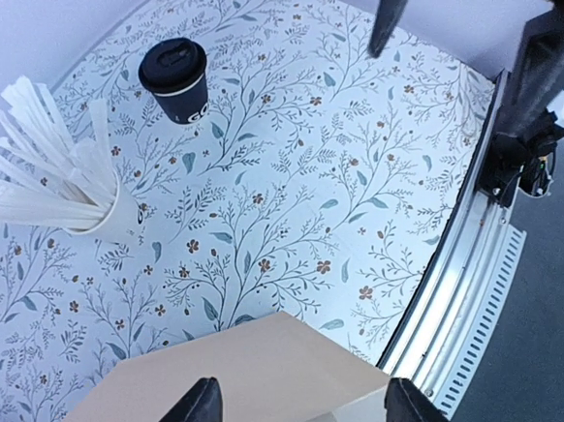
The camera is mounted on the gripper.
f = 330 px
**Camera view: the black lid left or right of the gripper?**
left

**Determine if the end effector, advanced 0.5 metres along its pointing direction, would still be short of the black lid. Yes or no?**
no

